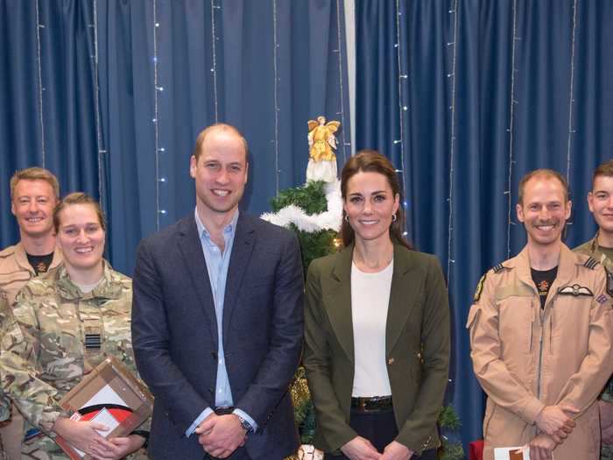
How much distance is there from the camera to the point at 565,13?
4488 millimetres

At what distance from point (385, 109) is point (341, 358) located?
2418 mm

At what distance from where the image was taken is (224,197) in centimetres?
240

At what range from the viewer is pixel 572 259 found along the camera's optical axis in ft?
9.57

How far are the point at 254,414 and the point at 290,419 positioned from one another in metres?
0.25

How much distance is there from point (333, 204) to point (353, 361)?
55.0 inches

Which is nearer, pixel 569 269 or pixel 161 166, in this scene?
pixel 569 269

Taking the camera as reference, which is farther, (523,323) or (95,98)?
(95,98)

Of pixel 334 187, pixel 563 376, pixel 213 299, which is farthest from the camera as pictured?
pixel 334 187

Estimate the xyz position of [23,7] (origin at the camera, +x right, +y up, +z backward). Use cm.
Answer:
(-178, 139, -435)

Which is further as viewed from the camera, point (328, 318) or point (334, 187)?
point (334, 187)

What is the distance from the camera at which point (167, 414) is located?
2334 millimetres

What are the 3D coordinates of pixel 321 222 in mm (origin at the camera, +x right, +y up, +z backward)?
(80, 37, -3631)

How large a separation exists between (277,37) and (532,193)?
2178 millimetres

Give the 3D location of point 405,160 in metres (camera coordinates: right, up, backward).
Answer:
(0.64, 0.45, -4.50)

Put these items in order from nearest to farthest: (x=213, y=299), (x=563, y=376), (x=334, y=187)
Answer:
(x=213, y=299), (x=563, y=376), (x=334, y=187)

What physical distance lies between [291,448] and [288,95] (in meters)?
2.59

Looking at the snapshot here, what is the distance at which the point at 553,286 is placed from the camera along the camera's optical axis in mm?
2852

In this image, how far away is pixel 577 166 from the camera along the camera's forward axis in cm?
457

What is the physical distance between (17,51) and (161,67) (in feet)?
2.97

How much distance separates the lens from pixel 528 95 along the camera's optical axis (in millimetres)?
4496

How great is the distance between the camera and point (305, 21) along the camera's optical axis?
14.8ft

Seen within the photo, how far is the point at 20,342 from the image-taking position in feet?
8.68
